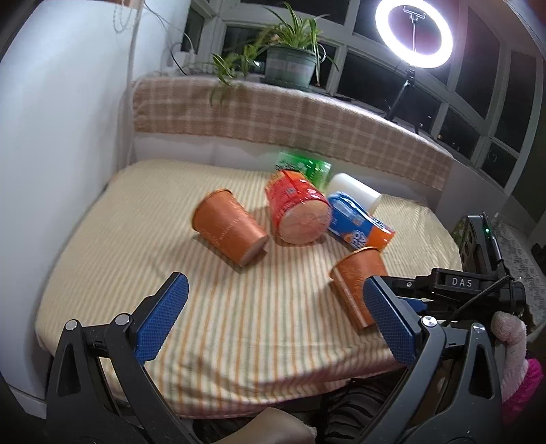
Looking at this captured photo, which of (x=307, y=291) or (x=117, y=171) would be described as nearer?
(x=307, y=291)

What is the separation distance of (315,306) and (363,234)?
0.130 m

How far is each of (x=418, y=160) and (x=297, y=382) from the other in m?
0.605

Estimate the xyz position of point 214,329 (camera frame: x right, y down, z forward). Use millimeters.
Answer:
(-61, 116, 187)

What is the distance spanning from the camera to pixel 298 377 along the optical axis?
161mm

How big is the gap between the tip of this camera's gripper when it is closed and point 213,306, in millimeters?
120

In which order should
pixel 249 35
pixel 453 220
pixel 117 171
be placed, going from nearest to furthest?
pixel 117 171, pixel 453 220, pixel 249 35

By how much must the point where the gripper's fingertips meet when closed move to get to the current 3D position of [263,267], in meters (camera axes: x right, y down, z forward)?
(-0.013, 0.032, 0.135)

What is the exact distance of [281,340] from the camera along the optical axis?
191 mm

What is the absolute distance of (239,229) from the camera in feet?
0.786

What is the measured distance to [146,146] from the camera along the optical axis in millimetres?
439

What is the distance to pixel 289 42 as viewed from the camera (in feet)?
1.297

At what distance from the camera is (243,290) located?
233 mm

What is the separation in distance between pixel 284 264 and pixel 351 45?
3.989 ft

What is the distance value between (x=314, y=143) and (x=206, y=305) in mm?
407

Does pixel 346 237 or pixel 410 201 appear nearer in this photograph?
pixel 346 237

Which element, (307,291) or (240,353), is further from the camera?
(307,291)

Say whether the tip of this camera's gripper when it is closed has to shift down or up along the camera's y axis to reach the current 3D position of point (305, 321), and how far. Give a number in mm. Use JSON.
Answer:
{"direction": "down", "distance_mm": 84}

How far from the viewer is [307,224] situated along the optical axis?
0.950ft

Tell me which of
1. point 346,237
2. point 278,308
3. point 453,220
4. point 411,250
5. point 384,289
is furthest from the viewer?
point 453,220

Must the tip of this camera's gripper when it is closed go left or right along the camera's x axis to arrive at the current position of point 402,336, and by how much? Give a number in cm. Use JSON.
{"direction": "right", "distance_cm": 5.1}

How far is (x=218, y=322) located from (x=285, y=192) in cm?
18.6

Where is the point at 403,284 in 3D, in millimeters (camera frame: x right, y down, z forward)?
(121, 64, 161)

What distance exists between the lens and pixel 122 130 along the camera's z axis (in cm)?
37.7

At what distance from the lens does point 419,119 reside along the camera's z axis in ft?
3.703

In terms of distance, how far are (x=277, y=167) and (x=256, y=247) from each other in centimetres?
24.2

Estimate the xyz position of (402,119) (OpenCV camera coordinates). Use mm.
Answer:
(885, -663, 1143)
